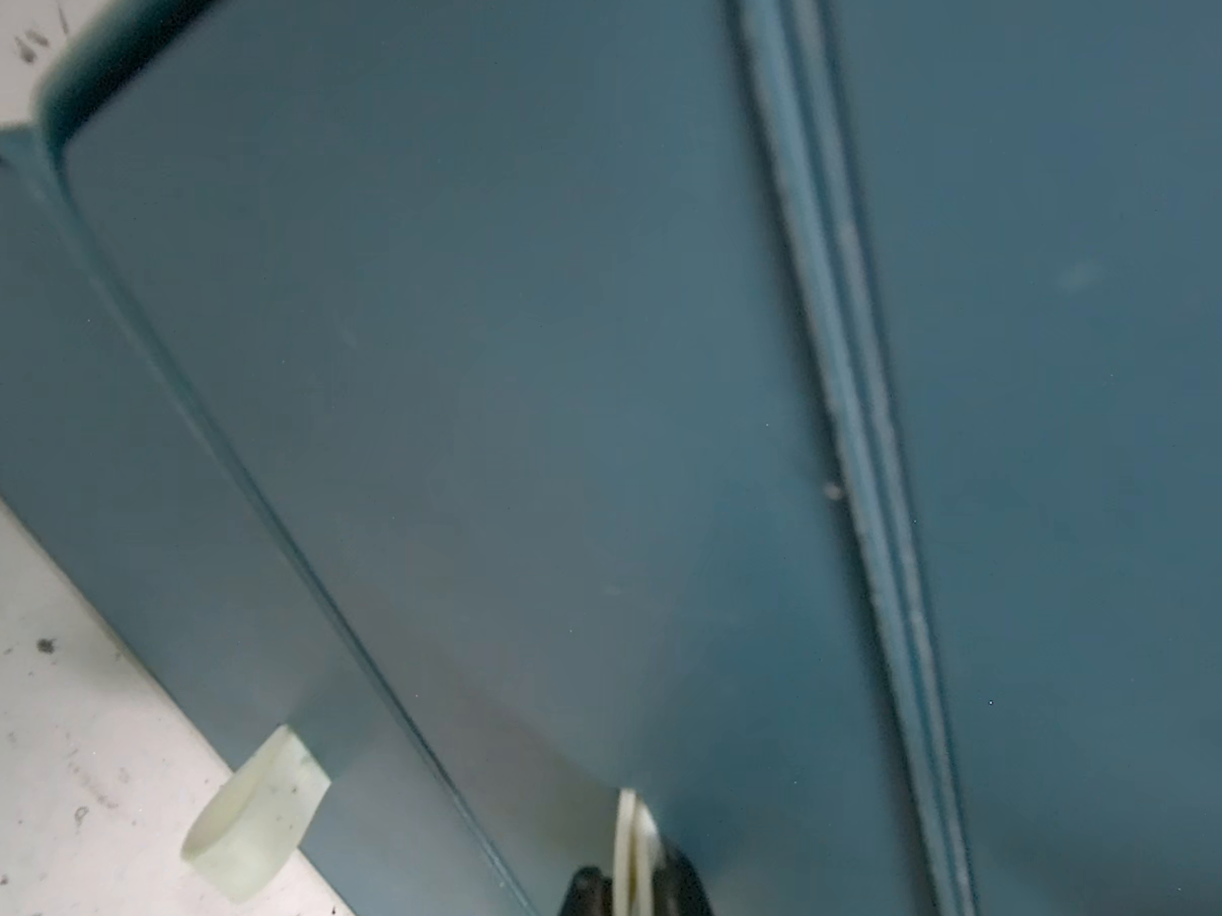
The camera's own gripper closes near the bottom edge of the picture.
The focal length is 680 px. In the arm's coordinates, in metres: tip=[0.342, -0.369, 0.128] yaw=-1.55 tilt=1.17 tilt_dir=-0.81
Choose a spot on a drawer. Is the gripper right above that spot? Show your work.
Drawer: at (478, 371)
Where the gripper would land: (637, 908)
Gap right in the image ≈ -0.048 m
Gap up in the image ≈ 0.054 m
Image right, in the arm's axes = (cos(yaw), sin(yaw)) = (cos(-1.55), sin(-1.55)) = (0.021, -1.000)
Image up, in the arm's axes = (-sin(yaw), cos(yaw)) = (1.000, 0.021)
Move = gap right × image right + gap up × image up = -0.048 × (0.021, -1.000) + 0.054 × (1.000, 0.021) = (0.053, 0.049) m
Goal = tip + move = (0.342, -0.369) + (0.053, 0.049) = (0.395, -0.320) m
Length of the move = √(0.053² + 0.049²) = 0.072 m
Lined up (within 0.02 m)? 0.072 ≥ 0.02, so no
